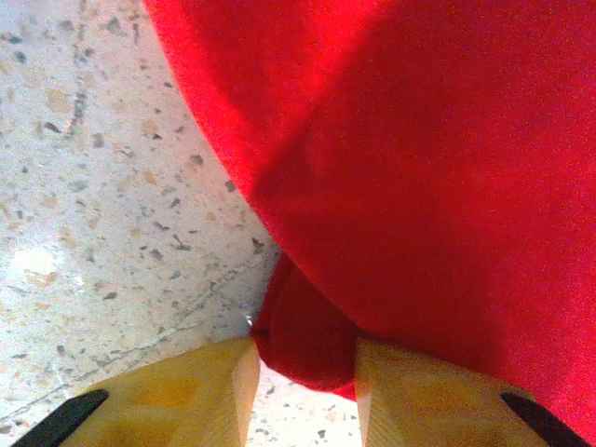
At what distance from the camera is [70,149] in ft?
0.218

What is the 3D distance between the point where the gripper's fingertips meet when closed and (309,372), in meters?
0.005

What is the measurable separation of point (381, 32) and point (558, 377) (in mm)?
111

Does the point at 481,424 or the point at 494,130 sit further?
the point at 494,130

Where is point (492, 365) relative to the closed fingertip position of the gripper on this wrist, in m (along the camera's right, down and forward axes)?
(0.053, 0.006, 0.008)

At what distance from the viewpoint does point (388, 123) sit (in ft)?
0.252

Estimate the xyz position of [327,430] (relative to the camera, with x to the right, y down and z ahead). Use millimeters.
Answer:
(9, 62, 108)

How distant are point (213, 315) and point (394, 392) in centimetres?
4.4

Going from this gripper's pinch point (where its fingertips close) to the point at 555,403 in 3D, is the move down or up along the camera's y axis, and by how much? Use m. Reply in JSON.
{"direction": "down", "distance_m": 0.021}

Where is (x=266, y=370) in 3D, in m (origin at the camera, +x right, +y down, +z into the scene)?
(-0.008, 0.039, 0.095)

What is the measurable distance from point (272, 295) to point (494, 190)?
0.059 metres

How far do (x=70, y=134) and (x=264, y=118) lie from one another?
36 millimetres

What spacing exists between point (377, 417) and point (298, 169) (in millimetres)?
49

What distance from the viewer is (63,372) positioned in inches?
3.16

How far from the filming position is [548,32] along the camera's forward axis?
0.078m

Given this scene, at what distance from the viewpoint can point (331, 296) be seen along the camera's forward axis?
0.086 m

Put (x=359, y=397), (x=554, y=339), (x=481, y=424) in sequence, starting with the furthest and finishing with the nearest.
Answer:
(x=554, y=339) → (x=359, y=397) → (x=481, y=424)

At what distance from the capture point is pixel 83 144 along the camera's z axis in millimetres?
67

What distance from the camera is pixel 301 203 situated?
77mm

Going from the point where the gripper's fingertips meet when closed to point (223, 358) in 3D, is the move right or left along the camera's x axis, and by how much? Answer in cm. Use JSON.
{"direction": "left", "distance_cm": 1.7}

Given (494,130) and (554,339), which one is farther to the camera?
(554,339)

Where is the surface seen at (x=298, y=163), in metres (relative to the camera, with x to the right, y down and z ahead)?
(0.000, -0.012, 0.075)

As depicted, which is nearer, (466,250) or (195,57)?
(195,57)

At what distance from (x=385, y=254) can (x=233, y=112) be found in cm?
4.6

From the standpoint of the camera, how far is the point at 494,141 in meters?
0.083

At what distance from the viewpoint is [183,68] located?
0.067m

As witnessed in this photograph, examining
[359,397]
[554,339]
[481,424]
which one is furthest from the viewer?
[554,339]
